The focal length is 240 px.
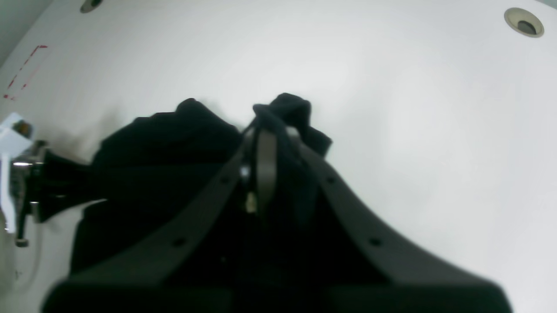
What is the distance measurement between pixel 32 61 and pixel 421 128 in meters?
0.83

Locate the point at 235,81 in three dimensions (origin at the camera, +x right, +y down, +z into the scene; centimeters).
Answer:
(-7.1, -12.3, 39.2)

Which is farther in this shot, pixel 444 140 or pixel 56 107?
pixel 56 107

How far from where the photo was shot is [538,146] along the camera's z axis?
25.7 centimetres

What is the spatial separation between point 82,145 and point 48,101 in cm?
18.0

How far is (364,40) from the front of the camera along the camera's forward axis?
1.221ft

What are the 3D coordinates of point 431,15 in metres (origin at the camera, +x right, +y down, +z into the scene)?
(0.237, -0.219, 0.366)

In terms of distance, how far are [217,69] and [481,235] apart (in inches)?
16.68

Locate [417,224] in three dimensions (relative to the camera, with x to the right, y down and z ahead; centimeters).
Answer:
(14.6, 7.1, 24.9)

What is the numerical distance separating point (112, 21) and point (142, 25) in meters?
0.10

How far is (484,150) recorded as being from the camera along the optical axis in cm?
26.7

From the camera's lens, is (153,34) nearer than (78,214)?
No

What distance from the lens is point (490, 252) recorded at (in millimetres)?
226

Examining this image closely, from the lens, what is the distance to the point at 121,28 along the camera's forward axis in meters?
0.54

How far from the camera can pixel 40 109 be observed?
0.47 m

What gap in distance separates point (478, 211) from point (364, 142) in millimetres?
135

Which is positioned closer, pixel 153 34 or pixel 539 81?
pixel 539 81

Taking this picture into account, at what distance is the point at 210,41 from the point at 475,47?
42.5 cm

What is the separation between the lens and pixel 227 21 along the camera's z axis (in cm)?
46.6

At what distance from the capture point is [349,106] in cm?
32.8

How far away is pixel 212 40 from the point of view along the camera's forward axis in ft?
1.48
